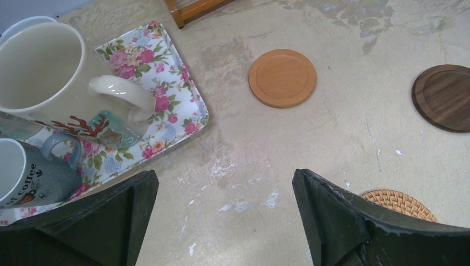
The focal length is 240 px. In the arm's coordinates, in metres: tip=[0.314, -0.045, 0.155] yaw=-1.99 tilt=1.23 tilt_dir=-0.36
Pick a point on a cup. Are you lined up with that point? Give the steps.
Cup: pixel (62, 92)
Going straight down, the gripper lands at: (249, 202)
Gap right in the image ≈ -0.137 m
Gap up in the image ≈ 0.071 m
Image right, in the arm's axes = (cos(yaw), sin(yaw)) = (cos(-1.99), sin(-1.99)) = (-0.407, -0.913)
Image up, in the arm's axes = (-sin(yaw), cos(yaw)) = (0.913, -0.407)
Move = gap right × image right + gap up × image up = -0.137 × (-0.407, -0.913) + 0.071 × (0.913, -0.407) = (0.121, 0.096) m
Target = tip + move = (0.314, -0.045) + (0.121, 0.096) = (0.435, 0.051) m
Length of the move = √(0.121² + 0.096²) = 0.154 m
Lined up (within 0.02 m)? 0.154 ≥ 0.02, so no
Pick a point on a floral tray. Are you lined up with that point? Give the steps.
Floral tray: pixel (141, 56)
Going straight down, the gripper lands at: (249, 202)
Gap right in the image ≈ -0.165 m
Gap up in the image ≈ 0.221 m
Image right, in the arm's axes = (cos(yaw), sin(yaw)) = (cos(-1.99), sin(-1.99)) = (-0.407, -0.913)
Image up, in the arm's axes = (-sin(yaw), cos(yaw)) = (0.913, -0.407)
Move = gap right × image right + gap up × image up = -0.165 × (-0.407, -0.913) + 0.221 × (0.913, -0.407) = (0.269, 0.061) m
Target = tip + move = (0.314, -0.045) + (0.269, 0.061) = (0.583, 0.016) m
Length of the move = √(0.269² + 0.061²) = 0.276 m
Lined up (within 0.02 m)? 0.276 ≥ 0.02, so no
